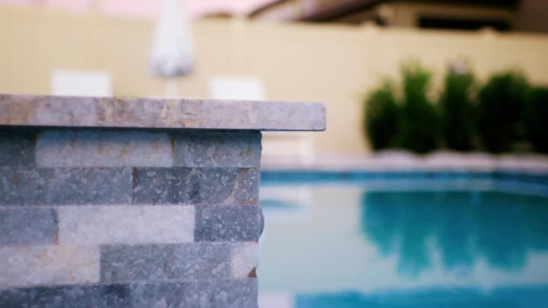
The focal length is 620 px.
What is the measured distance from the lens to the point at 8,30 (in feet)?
30.5

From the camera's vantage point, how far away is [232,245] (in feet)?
4.51

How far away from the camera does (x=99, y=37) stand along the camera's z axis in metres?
9.80

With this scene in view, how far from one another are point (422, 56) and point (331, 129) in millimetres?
2216

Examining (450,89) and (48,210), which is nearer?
(48,210)

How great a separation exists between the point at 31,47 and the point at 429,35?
6.79 m

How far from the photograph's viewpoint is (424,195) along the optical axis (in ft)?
23.8

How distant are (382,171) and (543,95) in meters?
4.29

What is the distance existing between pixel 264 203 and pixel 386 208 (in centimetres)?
116

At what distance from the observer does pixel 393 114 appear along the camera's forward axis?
10474 millimetres

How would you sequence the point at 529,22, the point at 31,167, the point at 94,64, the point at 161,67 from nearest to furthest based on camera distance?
1. the point at 31,167
2. the point at 161,67
3. the point at 94,64
4. the point at 529,22

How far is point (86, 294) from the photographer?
1.33 metres

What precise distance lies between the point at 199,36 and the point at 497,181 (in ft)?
17.2

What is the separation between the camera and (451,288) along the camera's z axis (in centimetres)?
281

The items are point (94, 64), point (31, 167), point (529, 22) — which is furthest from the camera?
point (529, 22)

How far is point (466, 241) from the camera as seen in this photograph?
4.09 m

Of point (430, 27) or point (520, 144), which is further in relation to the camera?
point (430, 27)

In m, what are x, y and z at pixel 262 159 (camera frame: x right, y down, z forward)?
(-0.18, 0.09, 9.84)

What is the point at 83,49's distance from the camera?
32.0ft

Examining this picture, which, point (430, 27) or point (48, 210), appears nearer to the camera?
point (48, 210)

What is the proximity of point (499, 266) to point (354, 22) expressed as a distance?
14.7 m

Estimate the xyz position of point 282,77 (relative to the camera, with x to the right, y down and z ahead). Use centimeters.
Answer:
(15, -132, 1075)

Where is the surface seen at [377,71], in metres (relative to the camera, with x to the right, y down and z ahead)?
(1.87, -1.50, 11.27)
